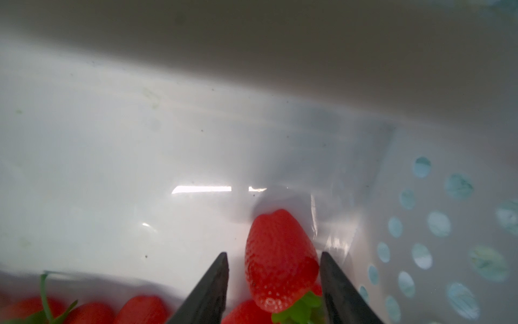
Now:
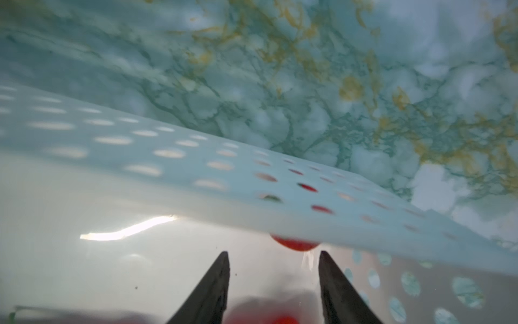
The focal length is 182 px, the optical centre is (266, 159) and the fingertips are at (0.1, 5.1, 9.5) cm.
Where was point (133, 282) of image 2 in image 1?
[143, 251]
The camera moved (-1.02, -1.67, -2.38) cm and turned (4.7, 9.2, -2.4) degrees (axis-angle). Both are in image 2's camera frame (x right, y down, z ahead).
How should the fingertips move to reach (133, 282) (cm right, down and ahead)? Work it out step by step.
In image 1: (143, 251)
Lens distortion: small
Without the rotation = (143, 251) rotated by (-4.7, -9.2, 2.4) degrees = (81, 279)
Parallax in x = 81 − 133 = -52 px
Pixels from centre = 81 − 266 = -185 px
Depth = (focal length × move right − pixels from centre × move ahead) ÷ parallax = (182 × (-1.02) − (-185) × (-2.38)) ÷ (-52) = (-185.64 − 440.3) ÷ (-52) = -625.94 ÷ (-52) = 12.0 cm
Right of the camera ≈ -8.8 cm
Down from the camera ≈ 7.6 cm
Offset = (right, down, depth) − fingertips = (-8.8, 7.6, 12.0) − (0.1, 5.1, 9.5) = (-8.9, 2.5, 2.5) cm
Between the fingers? no
